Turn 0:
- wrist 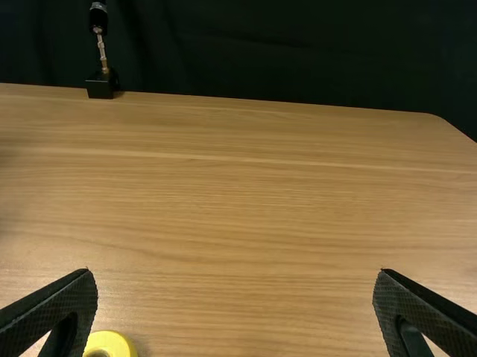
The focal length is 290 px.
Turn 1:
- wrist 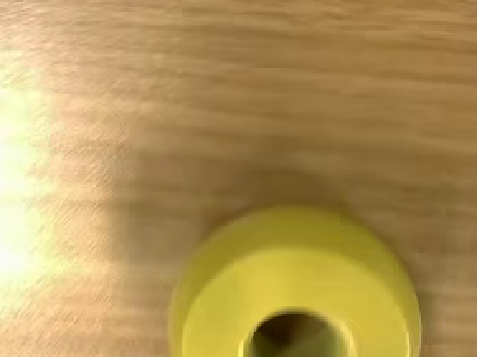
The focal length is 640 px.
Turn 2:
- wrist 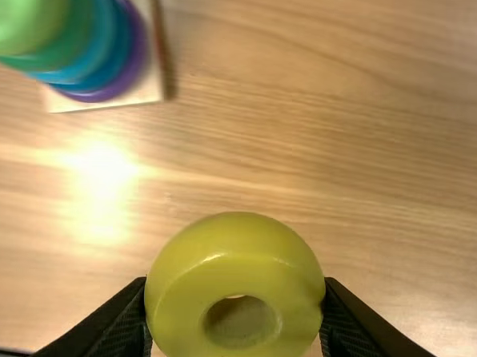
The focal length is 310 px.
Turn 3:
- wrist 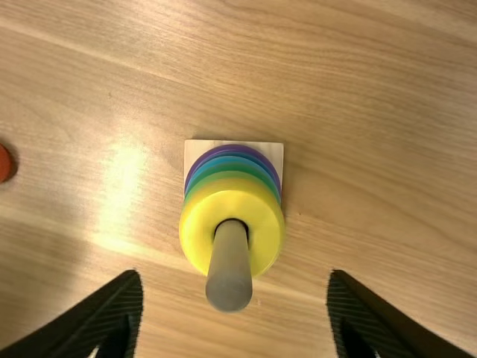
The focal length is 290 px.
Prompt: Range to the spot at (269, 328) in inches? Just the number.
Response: 11.4

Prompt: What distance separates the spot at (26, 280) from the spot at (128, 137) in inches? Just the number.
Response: 6.9

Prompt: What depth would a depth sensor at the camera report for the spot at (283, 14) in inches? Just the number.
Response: 9.5

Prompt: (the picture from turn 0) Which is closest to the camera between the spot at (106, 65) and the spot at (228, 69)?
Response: spot at (106, 65)

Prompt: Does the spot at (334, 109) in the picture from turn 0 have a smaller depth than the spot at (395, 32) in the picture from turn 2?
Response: No.

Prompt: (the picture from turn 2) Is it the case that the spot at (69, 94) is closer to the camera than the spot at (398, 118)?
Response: Yes.

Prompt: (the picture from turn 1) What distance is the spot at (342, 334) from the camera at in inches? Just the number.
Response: 4.7

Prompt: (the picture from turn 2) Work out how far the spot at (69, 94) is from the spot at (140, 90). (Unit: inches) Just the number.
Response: 1.8

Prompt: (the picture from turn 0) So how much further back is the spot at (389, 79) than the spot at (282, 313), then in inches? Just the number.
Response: 16.4

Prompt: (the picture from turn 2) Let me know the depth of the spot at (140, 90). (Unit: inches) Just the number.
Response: 8.6

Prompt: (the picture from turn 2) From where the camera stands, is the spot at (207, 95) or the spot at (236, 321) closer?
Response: spot at (236, 321)

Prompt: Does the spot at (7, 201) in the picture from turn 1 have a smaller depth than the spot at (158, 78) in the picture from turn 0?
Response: Yes.

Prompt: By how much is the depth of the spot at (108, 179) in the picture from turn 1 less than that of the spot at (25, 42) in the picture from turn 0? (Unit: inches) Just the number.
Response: 20.6

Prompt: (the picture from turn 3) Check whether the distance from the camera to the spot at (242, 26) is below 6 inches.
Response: No.

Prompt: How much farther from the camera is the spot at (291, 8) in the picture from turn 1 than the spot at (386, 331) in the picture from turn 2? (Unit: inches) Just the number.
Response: 2.5

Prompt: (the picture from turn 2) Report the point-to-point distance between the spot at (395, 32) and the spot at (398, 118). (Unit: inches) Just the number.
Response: 2.5

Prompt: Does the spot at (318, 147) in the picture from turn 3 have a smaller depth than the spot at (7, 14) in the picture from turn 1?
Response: No.

